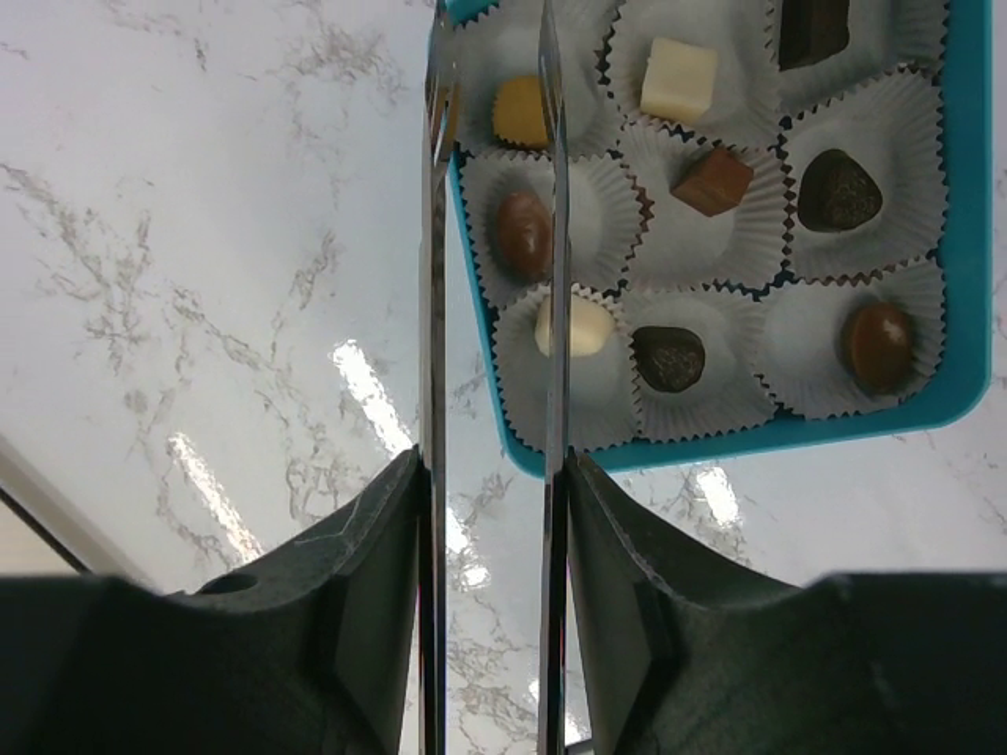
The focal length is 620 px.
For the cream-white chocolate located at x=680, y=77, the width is 1.1 inches.
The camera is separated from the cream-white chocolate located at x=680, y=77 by 9.2 inches.
